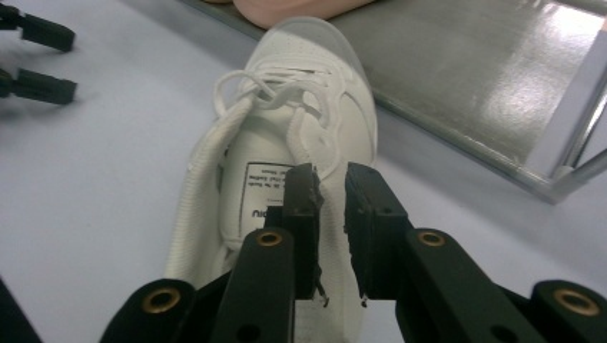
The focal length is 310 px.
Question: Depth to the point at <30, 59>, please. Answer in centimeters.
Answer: Roughly 31.9 cm.

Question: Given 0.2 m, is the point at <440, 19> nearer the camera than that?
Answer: Nope.

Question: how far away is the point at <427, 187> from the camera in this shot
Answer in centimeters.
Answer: Roughly 22.8 cm.

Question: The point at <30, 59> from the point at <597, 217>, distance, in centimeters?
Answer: Roughly 51.6 cm.

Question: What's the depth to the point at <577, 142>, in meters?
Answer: Roughly 0.242 m.

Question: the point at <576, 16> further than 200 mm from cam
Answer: Yep.

